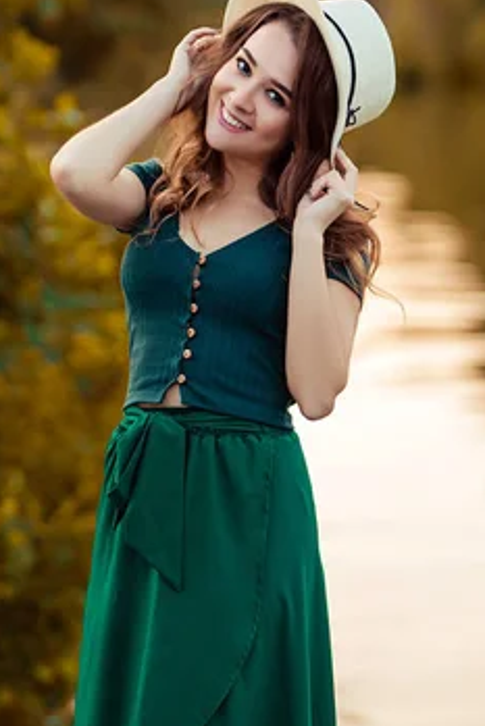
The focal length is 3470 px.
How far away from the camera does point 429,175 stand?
4349 centimetres

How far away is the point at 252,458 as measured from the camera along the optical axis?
5.05m

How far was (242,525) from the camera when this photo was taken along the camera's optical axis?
5.01m

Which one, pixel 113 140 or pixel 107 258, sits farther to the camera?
pixel 107 258

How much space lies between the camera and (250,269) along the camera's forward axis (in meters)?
5.04

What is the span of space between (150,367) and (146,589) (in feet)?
1.10

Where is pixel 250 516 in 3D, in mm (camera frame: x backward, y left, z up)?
(-5017, -12, -223)

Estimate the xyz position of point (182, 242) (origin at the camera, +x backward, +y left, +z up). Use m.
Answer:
(-5.10, 0.09, 0.18)

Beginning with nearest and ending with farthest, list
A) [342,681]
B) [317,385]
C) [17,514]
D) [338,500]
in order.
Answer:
[317,385], [17,514], [342,681], [338,500]

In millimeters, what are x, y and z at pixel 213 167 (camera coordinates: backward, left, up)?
(-5188, 44, 292)

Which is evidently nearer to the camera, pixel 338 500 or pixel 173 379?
pixel 173 379

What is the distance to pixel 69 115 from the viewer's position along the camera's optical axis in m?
9.46

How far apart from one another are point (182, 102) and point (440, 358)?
15.7 meters

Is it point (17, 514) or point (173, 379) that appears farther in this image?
point (17, 514)

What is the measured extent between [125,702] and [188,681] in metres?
0.18

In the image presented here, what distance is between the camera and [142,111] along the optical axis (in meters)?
5.14

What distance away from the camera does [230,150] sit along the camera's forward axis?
509 centimetres

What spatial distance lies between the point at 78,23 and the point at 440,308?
408cm

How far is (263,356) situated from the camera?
5.09m

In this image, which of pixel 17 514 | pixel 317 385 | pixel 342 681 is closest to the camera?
pixel 317 385

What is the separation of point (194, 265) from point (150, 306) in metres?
0.11

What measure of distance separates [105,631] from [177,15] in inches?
946

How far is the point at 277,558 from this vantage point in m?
5.03
